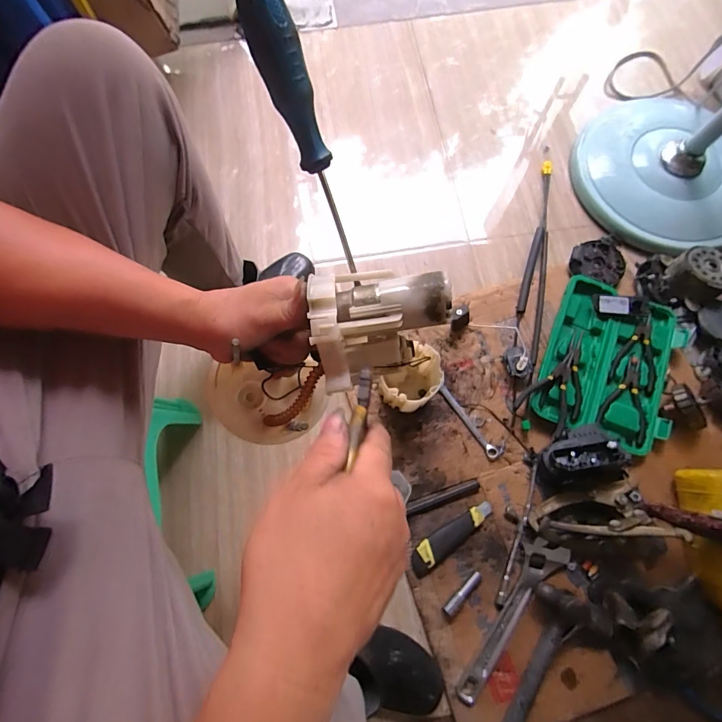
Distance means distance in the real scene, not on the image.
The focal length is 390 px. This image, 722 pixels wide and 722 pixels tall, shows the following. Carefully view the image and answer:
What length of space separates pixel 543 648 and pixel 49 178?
850mm

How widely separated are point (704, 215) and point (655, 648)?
2.683 feet

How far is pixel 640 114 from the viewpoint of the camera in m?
0.92

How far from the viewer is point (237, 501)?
69.6 centimetres

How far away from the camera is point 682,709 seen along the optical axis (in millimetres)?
601

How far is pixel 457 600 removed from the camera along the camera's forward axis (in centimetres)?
61.7

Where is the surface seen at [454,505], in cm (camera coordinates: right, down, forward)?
(16.1, 25.0, 67.3)

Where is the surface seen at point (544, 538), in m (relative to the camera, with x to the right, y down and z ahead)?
(0.299, 0.289, 0.638)

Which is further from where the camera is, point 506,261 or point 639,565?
point 506,261

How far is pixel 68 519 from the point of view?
298mm

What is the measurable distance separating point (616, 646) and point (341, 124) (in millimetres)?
1220

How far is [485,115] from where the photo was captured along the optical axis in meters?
0.88

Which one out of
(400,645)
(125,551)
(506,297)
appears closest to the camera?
(125,551)

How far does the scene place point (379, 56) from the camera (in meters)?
0.97

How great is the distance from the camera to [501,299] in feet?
2.57

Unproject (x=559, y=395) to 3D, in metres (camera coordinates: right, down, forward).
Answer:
(0.358, 0.062, 0.704)

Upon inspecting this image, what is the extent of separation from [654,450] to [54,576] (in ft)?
2.80

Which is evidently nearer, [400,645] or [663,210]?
[400,645]

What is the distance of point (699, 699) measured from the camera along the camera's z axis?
0.60 m

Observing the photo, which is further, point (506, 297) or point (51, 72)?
point (506, 297)

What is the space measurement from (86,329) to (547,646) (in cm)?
73.9

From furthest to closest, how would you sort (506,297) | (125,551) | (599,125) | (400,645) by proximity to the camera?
1. (599,125)
2. (506,297)
3. (400,645)
4. (125,551)

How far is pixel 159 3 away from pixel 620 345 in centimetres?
116.8
